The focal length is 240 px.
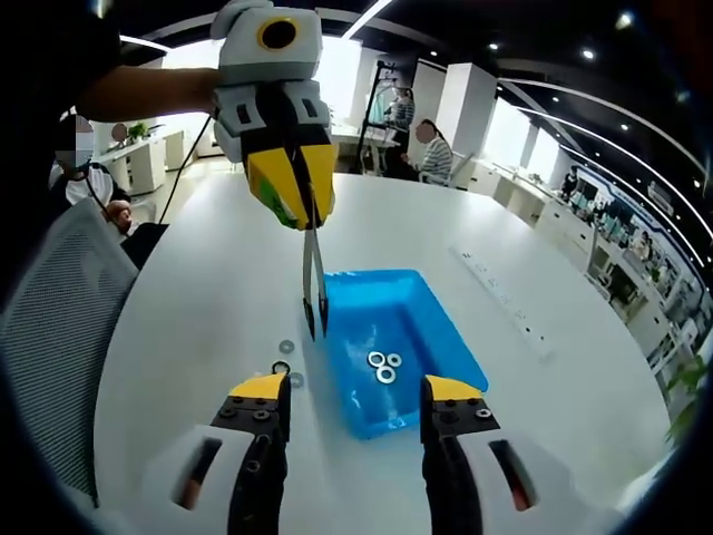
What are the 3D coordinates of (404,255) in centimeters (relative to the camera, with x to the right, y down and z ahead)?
(8.2, -3.0, 40.4)

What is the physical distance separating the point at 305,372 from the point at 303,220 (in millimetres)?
159

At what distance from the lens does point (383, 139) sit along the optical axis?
192.7cm

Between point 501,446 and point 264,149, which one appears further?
point 264,149

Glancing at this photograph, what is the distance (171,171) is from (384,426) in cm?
441.9

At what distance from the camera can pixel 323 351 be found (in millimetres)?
232

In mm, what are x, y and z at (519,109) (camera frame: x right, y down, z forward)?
(3499, -3526, 3243)

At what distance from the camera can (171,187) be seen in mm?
2228

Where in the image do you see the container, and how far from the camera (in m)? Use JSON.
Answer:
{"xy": [429, 323], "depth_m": 0.251}

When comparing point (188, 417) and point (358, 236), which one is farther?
point (358, 236)

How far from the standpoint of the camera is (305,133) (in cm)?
12.2

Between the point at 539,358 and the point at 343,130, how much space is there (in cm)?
257.5

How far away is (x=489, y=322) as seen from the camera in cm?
30.5

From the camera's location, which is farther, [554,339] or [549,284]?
[549,284]

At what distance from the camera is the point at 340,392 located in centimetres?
19.6

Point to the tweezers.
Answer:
[309,279]

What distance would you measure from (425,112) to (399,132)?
215.6 centimetres

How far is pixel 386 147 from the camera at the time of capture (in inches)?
83.49

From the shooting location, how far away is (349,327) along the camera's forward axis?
0.261 meters
